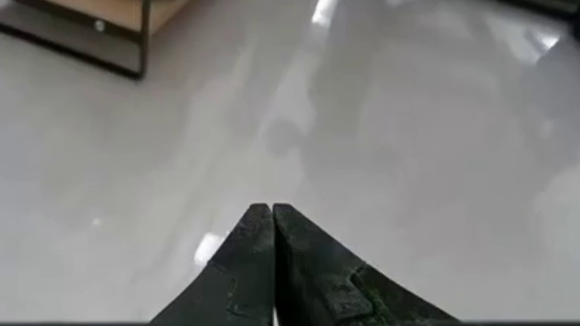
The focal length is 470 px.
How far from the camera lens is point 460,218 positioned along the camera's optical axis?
347 millimetres

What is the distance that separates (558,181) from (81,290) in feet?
1.22

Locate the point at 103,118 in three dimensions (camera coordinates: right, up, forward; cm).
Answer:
(-13.6, 3.3, 32.8)

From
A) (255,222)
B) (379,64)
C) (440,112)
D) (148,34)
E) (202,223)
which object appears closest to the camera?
(255,222)

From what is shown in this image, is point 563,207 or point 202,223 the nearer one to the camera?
point 202,223

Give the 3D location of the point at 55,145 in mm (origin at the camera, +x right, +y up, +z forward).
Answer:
(-158, 12, 298)

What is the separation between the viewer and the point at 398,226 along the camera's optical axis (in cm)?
32.6

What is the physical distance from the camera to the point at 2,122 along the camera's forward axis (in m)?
0.30

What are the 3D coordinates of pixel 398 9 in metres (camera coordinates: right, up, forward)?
(0.128, 0.186, 0.581)

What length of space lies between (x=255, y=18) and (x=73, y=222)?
0.996 feet

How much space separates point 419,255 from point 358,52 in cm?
24.1

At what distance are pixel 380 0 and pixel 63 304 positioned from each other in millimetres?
503

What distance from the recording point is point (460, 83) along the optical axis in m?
0.49

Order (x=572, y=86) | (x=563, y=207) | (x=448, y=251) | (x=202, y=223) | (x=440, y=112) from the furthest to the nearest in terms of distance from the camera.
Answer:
(x=572, y=86) → (x=440, y=112) → (x=563, y=207) → (x=448, y=251) → (x=202, y=223)

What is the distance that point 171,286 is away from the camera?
0.25 m

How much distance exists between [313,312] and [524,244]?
316 mm

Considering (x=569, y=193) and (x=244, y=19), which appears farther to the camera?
(x=244, y=19)

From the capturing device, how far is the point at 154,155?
0.32 metres

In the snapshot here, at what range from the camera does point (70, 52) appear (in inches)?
14.44

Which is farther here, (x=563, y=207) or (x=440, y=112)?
(x=440, y=112)

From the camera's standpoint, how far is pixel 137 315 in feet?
0.77

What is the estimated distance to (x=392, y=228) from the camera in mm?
324

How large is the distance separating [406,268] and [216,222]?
121mm
